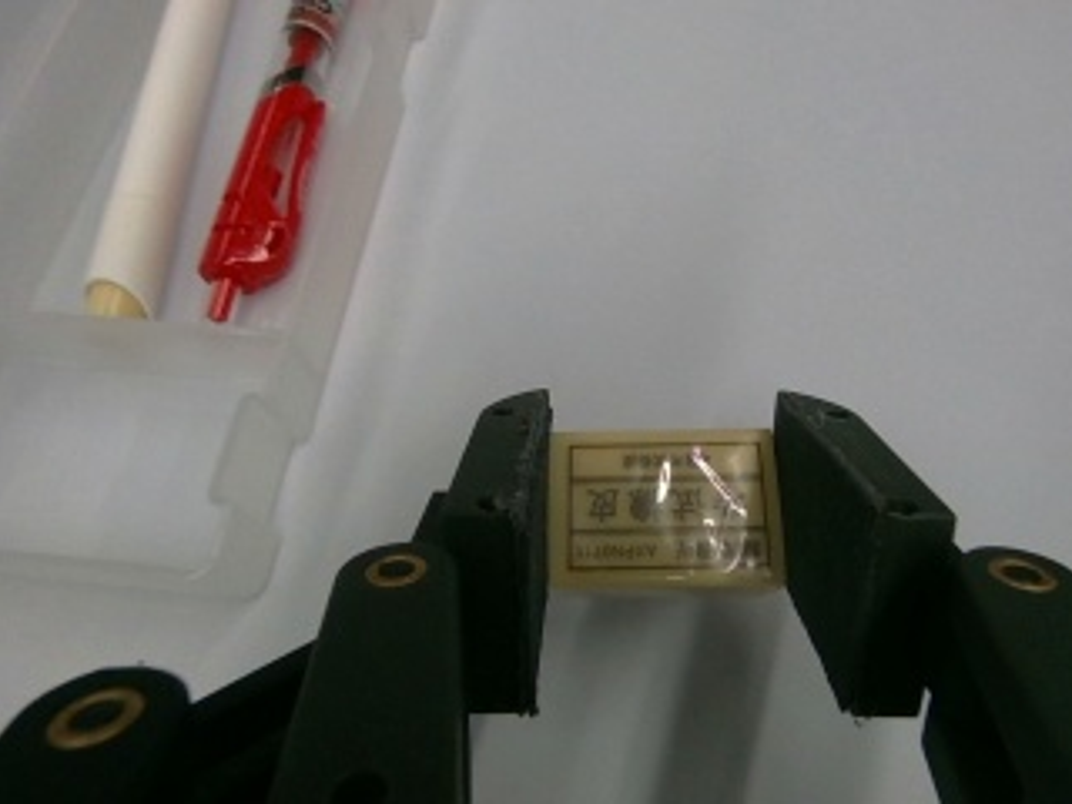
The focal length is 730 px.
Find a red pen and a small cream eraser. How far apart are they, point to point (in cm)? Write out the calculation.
Red pen: at (252, 242), depth ≈ 14.7 cm
Small cream eraser: at (664, 510), depth ≈ 9.3 cm
Offset in the image plane ≈ 9.1 cm
Depth offset = 14.7 - 9.3 = 5.4 cm
Distance = sqrt(offset in the image plane^2 + depth offset^2) = sqrt(9.1^2 + 5.4^2) = 10.6 cm
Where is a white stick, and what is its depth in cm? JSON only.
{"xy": [132, 249], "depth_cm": 14.5}
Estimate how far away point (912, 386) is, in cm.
13.9
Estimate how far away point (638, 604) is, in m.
0.124
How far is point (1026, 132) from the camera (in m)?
0.162
